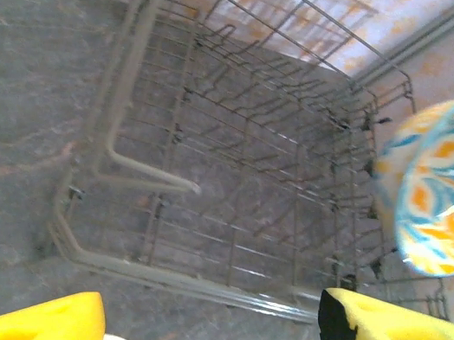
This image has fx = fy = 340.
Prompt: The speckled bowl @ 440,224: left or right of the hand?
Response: Looks like right.

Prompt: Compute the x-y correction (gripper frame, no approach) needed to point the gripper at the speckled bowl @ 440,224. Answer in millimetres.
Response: You'd move 130 millimeters to the right and 33 millimeters down.

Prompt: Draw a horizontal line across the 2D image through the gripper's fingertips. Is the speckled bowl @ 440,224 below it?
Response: No.

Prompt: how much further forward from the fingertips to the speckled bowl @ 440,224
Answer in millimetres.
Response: About 94 millimeters along the axis.

